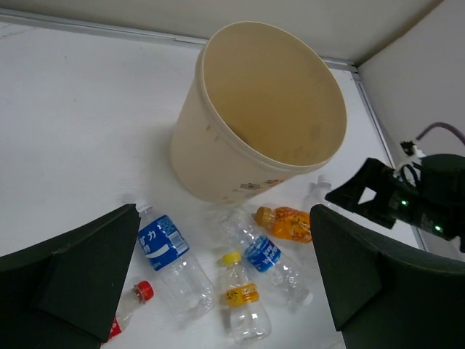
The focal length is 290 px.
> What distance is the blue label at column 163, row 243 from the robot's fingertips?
around 12.3 in
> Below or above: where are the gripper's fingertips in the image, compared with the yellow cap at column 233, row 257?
above
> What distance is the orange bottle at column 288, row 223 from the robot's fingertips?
around 16.5 in
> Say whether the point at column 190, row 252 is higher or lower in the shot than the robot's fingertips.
lower
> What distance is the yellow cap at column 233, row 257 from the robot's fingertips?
around 14.7 in
